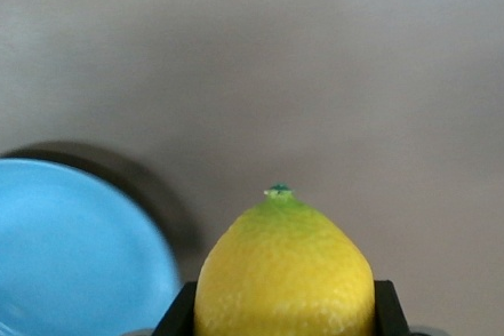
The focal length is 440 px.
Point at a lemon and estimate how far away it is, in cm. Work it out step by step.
Pixel: (284, 306)
Opposite edges: (196, 297), (373, 297)
Span in the image = 373 − 196 = 177 px
True span ≈ 5.4 cm
Distance from the camera = focal length × true span / span in the image = 440 × 5.4 / 177 = 13.4 cm
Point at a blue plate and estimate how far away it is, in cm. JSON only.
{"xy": [62, 266], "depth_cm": 34.4}
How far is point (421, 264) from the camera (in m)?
0.352
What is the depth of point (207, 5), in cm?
28.9
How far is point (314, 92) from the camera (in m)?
0.308
